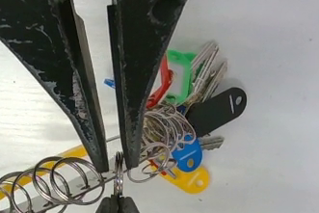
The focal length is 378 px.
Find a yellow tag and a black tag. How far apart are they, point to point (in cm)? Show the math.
Yellow tag: at (188, 180), depth ~ 27.4 cm
Black tag: at (217, 107), depth ~ 24.9 cm
Gap in the image plane ~ 5.2 cm
Depth gap = 27.4 - 24.9 = 2.5 cm
Straight-line distance = sqrt(gap in the image plane**2 + depth gap**2) = sqrt(5.2**2 + 2.5**2) = 5.8 cm
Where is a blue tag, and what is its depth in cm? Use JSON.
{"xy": [186, 156], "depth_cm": 25.1}
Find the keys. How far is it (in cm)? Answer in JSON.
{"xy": [205, 62], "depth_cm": 24.7}
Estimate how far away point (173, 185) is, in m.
0.277
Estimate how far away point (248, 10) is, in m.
0.237
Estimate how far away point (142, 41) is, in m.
0.094
